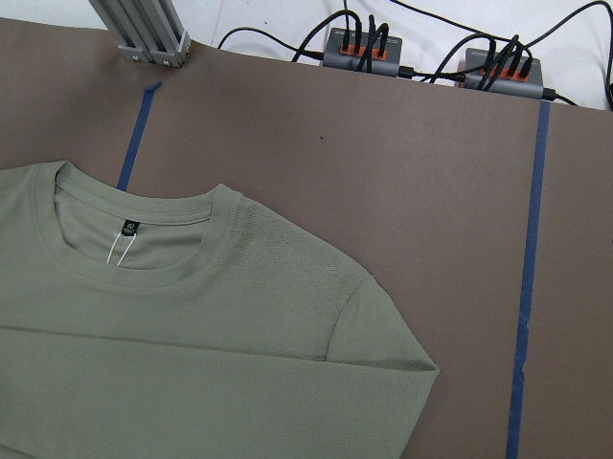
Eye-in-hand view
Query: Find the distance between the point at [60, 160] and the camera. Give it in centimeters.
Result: 44.8 cm.
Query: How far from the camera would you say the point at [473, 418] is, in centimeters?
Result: 38.5 cm.
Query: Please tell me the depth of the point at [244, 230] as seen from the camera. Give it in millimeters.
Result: 426 mm.
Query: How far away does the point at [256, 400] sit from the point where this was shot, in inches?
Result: 15.3 in.
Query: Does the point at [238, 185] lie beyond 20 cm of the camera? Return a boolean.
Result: True
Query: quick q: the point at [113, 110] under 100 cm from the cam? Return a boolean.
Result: True
